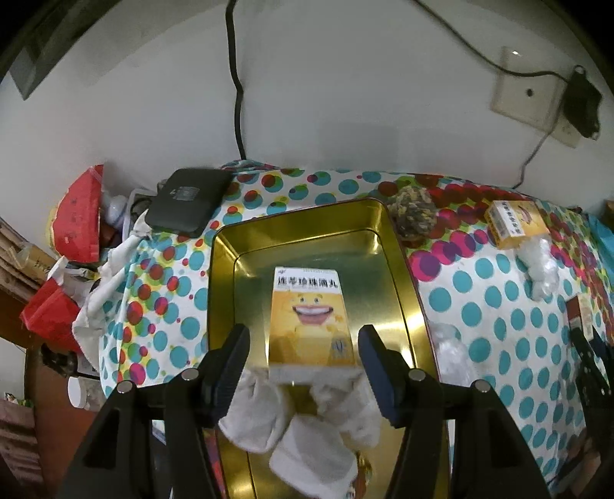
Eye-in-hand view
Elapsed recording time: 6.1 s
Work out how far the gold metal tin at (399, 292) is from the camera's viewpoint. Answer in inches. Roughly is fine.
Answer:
8 inches
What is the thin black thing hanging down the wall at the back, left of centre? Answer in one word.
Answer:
Cable
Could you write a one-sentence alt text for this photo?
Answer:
A gold metal tray holding a smiling-face box and white bundles sits on a colourful dotted tablecloth, with black gripper fingers reaching in from below.
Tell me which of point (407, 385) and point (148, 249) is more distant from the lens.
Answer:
point (148, 249)
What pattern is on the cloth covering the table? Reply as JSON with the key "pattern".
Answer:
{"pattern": "polka dots"}
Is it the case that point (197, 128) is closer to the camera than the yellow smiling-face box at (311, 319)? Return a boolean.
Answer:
false
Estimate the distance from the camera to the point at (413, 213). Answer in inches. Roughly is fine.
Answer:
8 inches
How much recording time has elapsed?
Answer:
The elapsed recording time is 6.1 s.
